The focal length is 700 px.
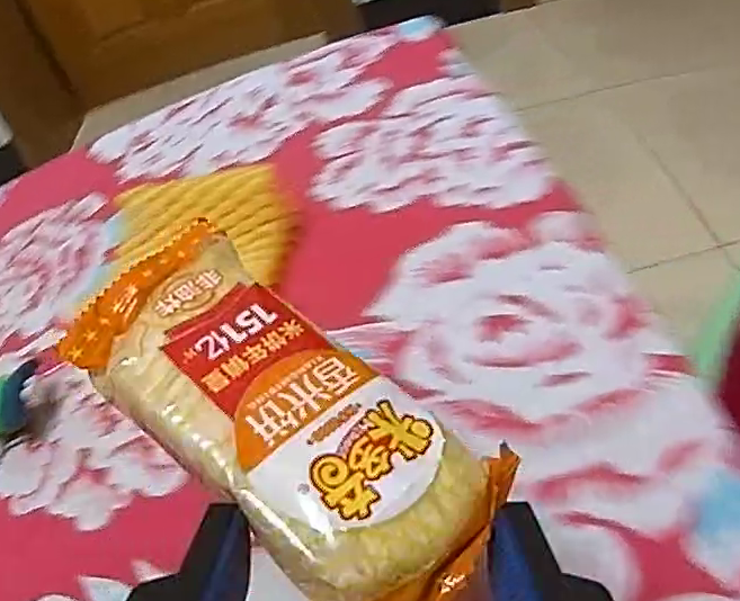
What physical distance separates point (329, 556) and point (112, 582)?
0.375 feet

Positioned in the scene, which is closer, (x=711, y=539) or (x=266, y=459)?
(x=266, y=459)

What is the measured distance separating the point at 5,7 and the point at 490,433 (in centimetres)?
197.4

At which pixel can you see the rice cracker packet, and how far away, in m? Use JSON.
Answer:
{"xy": [299, 446], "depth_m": 0.114}

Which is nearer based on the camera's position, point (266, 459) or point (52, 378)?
point (266, 459)

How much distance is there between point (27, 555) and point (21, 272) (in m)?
0.17

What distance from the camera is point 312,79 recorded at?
0.38 meters

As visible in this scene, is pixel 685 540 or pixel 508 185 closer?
pixel 685 540

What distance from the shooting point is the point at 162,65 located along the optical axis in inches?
73.66

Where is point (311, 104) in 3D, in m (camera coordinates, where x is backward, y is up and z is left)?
(-0.355, 0.104, 0.031)

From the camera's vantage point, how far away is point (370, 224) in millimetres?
267

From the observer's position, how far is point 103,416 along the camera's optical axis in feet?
0.77

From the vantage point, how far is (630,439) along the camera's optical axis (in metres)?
0.17

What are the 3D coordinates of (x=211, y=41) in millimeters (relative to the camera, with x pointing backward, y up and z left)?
(-1827, 739, 445)

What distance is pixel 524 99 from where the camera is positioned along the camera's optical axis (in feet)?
4.40

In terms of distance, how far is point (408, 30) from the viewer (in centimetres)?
38.8

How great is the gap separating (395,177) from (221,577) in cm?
21.2

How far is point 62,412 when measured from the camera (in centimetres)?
24.3
